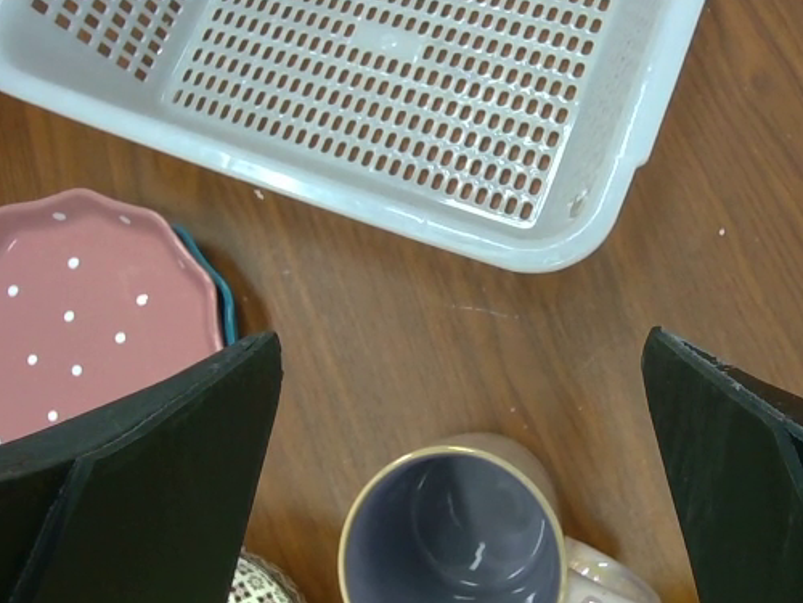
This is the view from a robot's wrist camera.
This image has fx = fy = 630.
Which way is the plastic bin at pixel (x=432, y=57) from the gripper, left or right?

left

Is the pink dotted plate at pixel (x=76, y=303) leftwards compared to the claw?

Yes.

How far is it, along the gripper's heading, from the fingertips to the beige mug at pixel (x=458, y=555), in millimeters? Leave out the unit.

16

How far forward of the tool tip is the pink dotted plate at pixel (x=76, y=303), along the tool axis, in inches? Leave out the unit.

5.5

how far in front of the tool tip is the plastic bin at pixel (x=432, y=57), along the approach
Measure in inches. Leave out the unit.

10.9

